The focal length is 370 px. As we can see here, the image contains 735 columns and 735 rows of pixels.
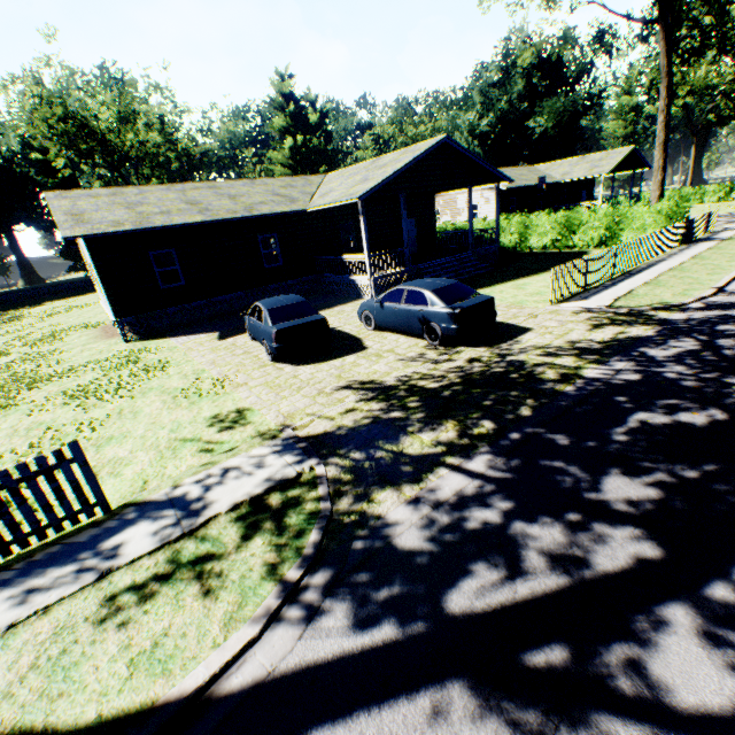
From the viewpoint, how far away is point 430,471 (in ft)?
18.2

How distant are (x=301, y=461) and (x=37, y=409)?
29.7 ft

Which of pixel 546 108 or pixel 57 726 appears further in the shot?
pixel 546 108

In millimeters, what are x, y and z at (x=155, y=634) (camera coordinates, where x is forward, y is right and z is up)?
(3705, -2136, -2692)

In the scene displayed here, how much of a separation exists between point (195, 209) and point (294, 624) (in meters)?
17.9

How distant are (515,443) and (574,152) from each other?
62.0 m

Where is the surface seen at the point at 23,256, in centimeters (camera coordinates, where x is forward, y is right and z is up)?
(7281, -6815, 2196)

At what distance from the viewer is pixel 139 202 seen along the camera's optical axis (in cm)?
1702

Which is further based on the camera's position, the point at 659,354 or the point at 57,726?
the point at 659,354

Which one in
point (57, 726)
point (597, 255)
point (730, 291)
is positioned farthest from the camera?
point (597, 255)

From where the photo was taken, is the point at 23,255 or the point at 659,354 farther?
the point at 23,255

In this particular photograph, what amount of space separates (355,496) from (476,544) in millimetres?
1755

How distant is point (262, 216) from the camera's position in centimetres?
1725

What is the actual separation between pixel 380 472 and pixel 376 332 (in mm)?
7542

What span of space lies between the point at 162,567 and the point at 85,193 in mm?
20133

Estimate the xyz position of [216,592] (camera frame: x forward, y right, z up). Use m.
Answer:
(4.06, -1.67, -2.48)

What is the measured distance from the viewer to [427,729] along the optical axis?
9.21 ft

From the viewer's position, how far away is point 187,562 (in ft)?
14.7

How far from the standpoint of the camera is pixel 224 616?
149 inches

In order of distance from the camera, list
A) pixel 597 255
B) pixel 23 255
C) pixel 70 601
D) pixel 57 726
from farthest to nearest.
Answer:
pixel 23 255 > pixel 597 255 > pixel 70 601 > pixel 57 726

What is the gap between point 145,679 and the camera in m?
3.33

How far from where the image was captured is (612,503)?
4.55 metres

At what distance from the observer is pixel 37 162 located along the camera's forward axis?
63812mm
